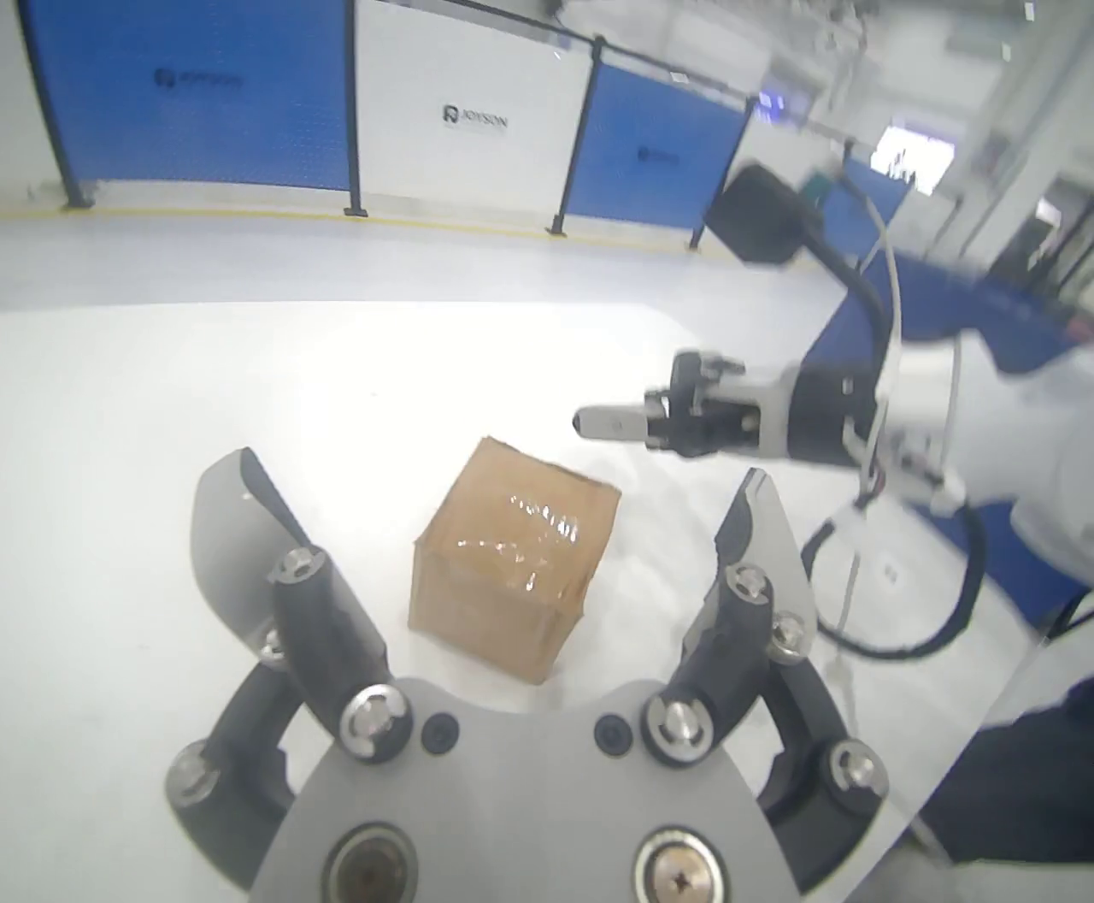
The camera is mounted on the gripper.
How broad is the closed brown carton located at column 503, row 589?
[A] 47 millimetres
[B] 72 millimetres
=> B
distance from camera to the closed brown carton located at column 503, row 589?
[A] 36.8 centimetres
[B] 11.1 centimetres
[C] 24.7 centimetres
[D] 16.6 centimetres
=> D
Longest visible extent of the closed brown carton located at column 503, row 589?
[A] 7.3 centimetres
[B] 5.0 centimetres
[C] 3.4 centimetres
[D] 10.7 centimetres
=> D
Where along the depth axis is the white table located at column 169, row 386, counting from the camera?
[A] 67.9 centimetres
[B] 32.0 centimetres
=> B
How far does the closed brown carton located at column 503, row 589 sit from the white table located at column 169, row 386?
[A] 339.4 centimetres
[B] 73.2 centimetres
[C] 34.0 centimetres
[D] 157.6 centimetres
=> C
